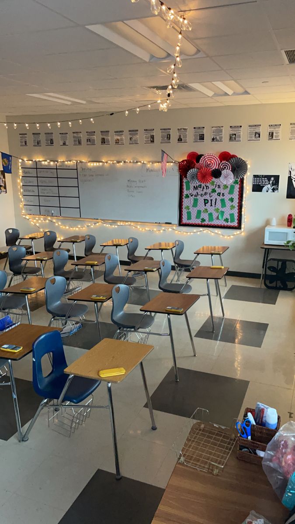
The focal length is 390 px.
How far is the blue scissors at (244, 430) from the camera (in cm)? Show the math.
Opposite edges: (246, 418), (246, 439)
True span parallel to the image plane ≈ 11.6 cm
Span in pixels = 439 − 418 = 21 px
Depth = focal length × true span / span in pixels = 390 × 11.6 / 21 = 215.4 cm
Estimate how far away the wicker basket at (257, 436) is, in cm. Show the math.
Opposite edges: (253, 409), (239, 459)
True span parallel to the image plane ≈ 27.0 cm
Span in pixels = √((253 − 239)² + (459 − 409)²) = 52 px
Depth = focal length × true span / span in pixels = 390 × 27.0 / 52 = 202.5 cm
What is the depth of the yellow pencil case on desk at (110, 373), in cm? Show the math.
Opposite edges: (98, 374), (125, 371)
True span parallel to the image plane ≈ 19.7 cm
Span in pixels = √((125 − 98)² + (374 − 371)²) = 27 px
Depth = focal length × true span / span in pixels = 390 × 19.7 / 27 = 284.6 cm
